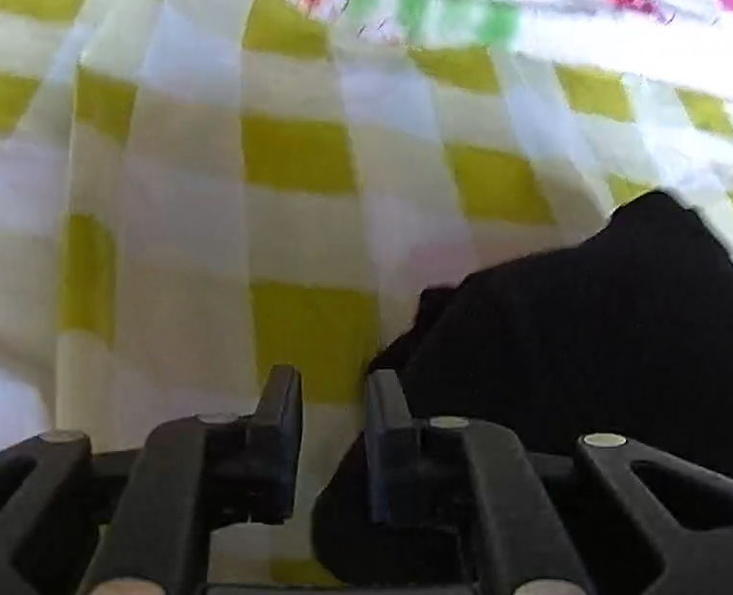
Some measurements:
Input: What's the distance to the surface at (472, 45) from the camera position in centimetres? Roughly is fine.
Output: About 46 centimeters from the camera.
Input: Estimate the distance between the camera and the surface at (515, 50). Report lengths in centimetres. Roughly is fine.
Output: Roughly 47 centimeters.
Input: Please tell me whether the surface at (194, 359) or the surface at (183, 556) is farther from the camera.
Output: The surface at (194, 359) is deeper.
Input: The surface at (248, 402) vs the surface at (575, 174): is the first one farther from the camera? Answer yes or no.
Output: no
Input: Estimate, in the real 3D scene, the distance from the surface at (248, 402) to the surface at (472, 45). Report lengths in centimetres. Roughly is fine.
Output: ~32 centimeters
